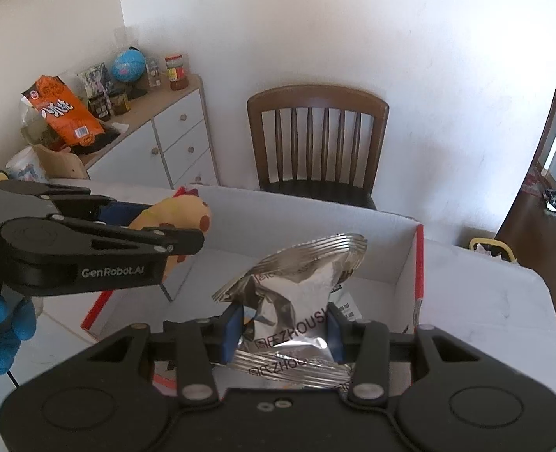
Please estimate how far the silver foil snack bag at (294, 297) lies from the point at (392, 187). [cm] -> 105.0 cm
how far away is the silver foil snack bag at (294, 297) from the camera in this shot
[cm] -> 12.7 cm
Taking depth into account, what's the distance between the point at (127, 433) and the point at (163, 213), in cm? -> 16.9 cm
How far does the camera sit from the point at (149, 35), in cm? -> 88.7 cm
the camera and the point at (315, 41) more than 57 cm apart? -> yes
